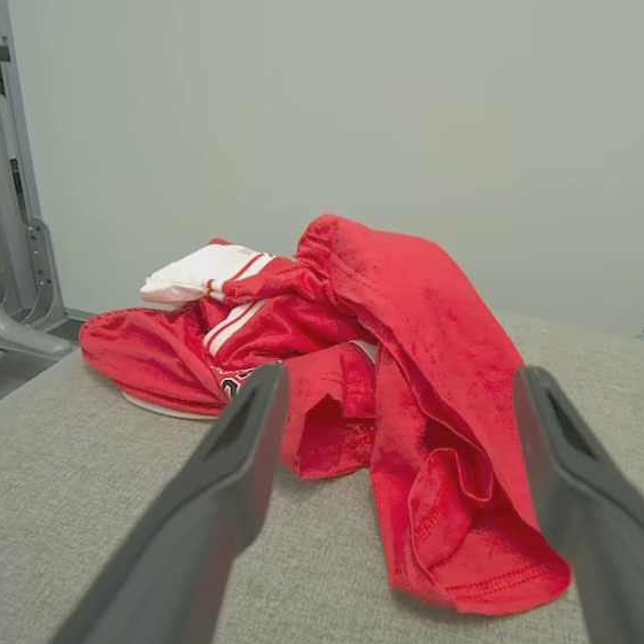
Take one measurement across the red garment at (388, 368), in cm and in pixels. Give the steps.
Actual size ≈ 14.6 cm
Edges: (309, 478), (460, 270)
Apparent size = √((460 - 309)² + (478 - 270)²) = 257 px
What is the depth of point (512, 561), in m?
0.249
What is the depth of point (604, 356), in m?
0.432
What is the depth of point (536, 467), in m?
0.090
